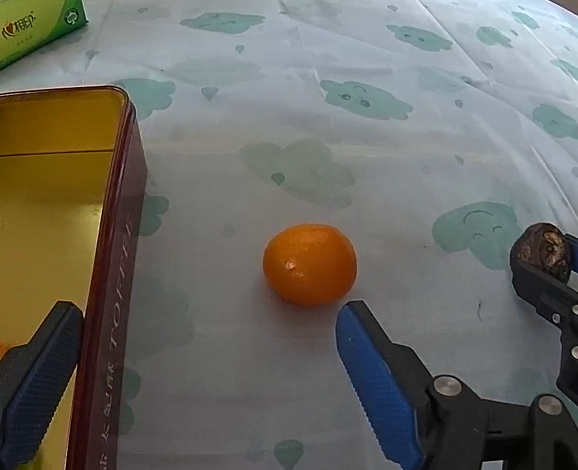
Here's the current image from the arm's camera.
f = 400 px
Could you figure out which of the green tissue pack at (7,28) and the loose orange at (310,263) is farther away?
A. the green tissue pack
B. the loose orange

A.

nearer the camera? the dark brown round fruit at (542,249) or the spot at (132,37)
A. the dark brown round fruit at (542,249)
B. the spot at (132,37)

A.

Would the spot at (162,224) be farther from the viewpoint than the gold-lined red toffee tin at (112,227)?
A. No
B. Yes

B.

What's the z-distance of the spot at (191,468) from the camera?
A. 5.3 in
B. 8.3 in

A.

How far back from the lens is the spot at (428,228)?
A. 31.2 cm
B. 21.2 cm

B.

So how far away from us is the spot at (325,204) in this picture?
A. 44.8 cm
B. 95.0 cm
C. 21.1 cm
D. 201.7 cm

C.

